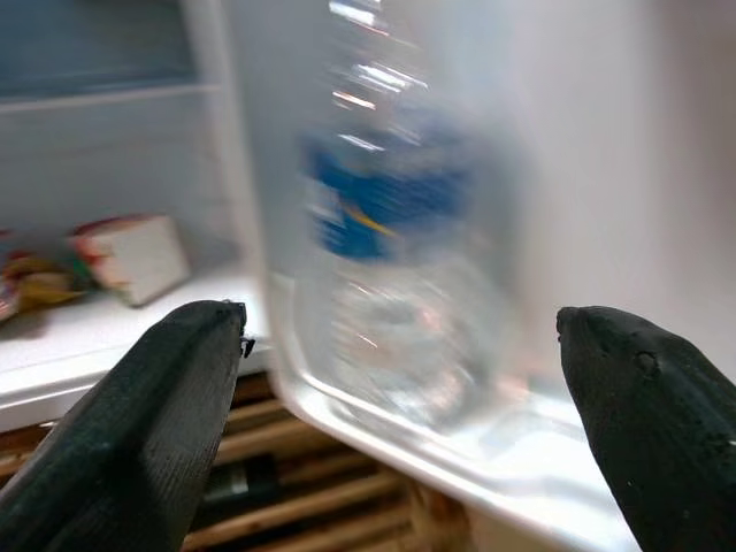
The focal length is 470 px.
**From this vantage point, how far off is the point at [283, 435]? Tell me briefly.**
Its depth is about 35.5 cm.

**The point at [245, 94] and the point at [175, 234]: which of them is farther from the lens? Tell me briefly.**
The farther one is the point at [175, 234].

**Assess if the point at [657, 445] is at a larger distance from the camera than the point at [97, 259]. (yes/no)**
No

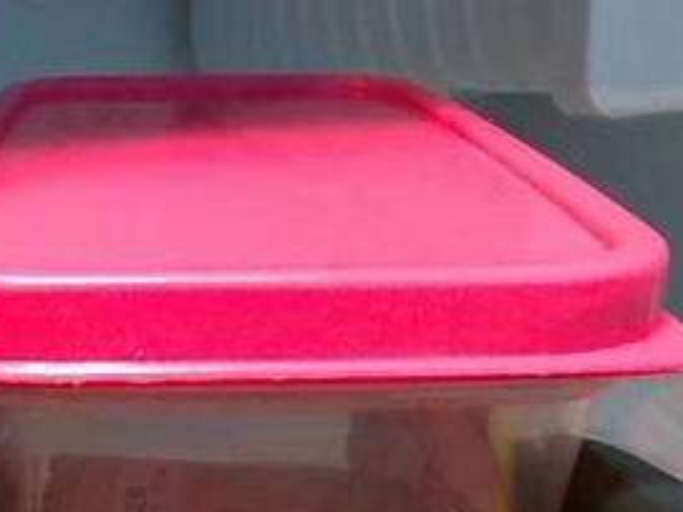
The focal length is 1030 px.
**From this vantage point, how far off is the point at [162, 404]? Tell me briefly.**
Its depth is about 7.6 cm.

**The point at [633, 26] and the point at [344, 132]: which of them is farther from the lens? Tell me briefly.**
The farther one is the point at [633, 26].

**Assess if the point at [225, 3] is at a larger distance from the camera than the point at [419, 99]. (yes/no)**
Yes

